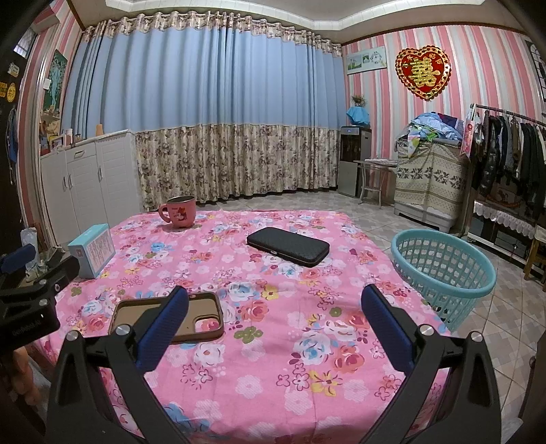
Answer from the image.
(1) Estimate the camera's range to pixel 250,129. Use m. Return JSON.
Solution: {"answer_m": 2.40}
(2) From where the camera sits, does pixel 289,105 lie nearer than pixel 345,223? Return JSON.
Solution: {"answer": false}
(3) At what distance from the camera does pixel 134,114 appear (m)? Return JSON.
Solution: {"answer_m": 1.64}
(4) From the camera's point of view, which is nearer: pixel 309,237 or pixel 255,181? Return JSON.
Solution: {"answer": "pixel 309,237"}
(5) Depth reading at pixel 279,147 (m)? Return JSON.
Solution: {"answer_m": 2.66}
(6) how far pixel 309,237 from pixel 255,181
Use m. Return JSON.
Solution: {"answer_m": 2.36}
